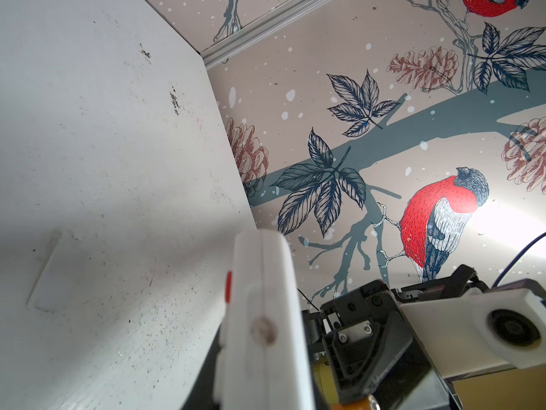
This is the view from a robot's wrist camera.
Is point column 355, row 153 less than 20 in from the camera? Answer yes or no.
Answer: No.
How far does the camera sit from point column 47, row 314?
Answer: 6.7 in.
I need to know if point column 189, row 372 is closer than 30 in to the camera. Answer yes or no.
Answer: Yes.
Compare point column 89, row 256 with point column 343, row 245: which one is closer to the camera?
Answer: Point column 89, row 256.
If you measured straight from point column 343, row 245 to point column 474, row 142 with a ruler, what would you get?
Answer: 17.3 in.
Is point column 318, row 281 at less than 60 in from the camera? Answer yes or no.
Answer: Yes.
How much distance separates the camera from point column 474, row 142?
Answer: 26.6 in.
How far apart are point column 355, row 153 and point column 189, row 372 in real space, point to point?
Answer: 26.4 in.
